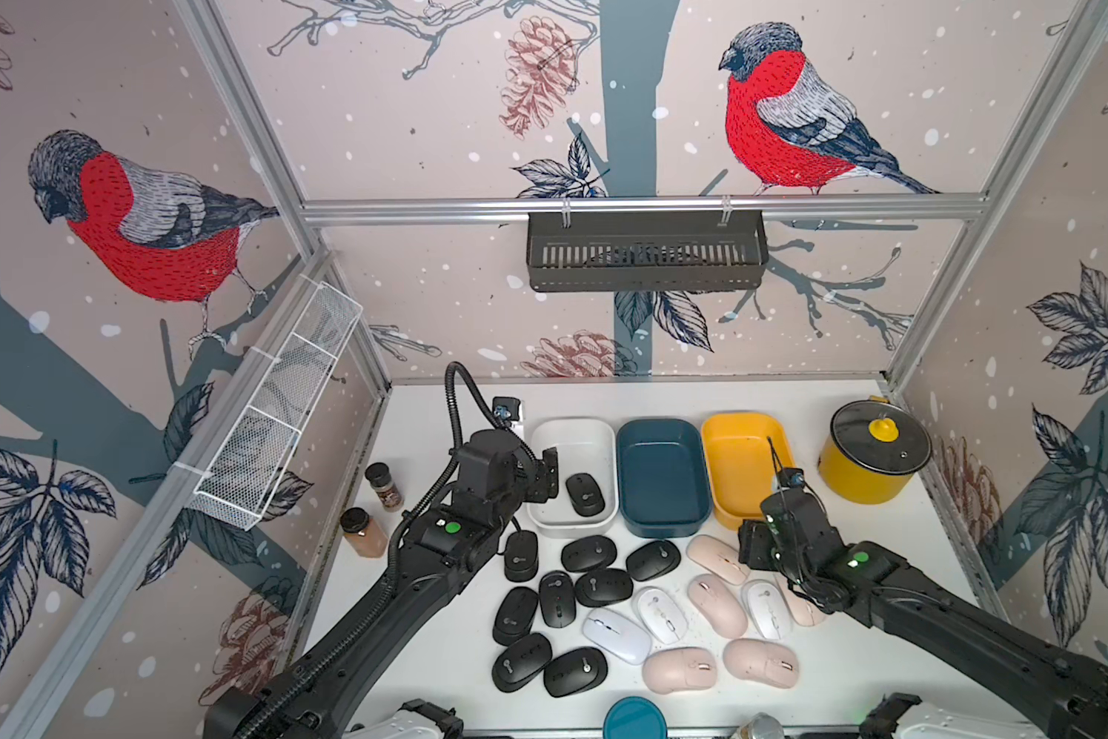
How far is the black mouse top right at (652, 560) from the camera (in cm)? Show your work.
Opposite edges: (625, 569), (680, 551)
Actual span: about 10.1 cm
Span in pixels = sqrt((680 - 625)^2 + (569 - 551)^2) = 58 px
Focal length: about 540 px
Depth = focal length * actual span / span in pixels = 540 * 10.1 / 58 = 94.0 cm
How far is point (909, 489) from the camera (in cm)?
101.0
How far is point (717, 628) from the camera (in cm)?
86.4
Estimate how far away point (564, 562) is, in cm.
94.4
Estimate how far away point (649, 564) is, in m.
0.920
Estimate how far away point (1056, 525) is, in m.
0.798
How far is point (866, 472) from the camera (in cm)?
92.6
